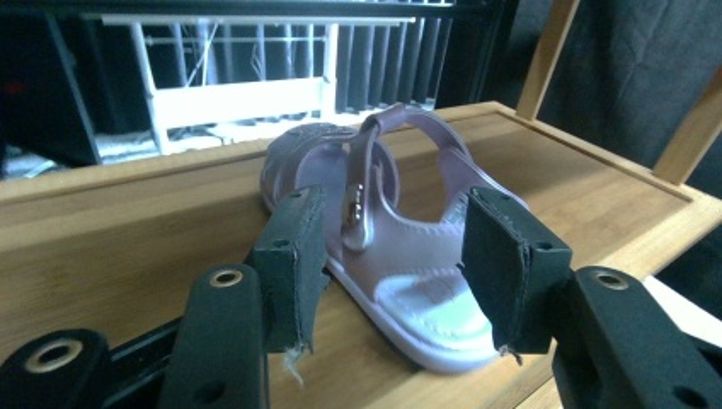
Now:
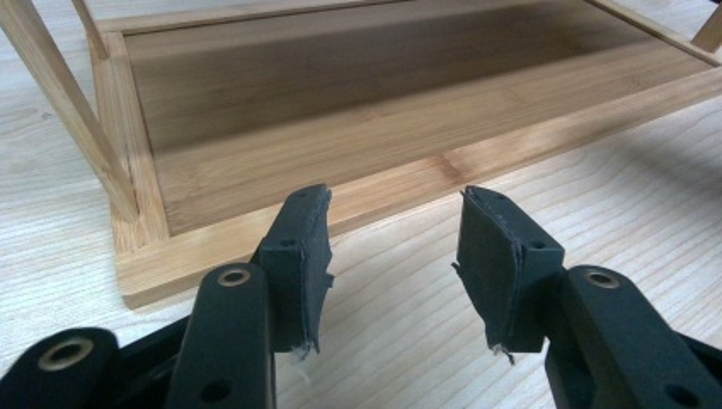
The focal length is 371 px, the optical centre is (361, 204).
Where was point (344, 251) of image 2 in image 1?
out of view
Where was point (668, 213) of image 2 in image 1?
out of view
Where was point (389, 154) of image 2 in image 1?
out of view
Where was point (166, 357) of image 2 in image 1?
on the gripper
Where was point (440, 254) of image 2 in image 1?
out of view
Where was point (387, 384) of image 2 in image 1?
out of view
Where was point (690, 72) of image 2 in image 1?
hidden
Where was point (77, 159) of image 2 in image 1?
out of view
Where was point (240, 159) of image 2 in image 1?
out of view
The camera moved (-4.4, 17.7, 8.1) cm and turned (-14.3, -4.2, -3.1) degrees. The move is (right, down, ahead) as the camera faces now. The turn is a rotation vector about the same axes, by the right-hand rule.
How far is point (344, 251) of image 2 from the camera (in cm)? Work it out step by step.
In image 1: out of view, so can't triangulate
Depth ≈ 16.6 cm
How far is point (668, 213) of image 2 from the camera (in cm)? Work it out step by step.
In image 1: out of view, so can't triangulate
Depth ≈ 19.9 cm
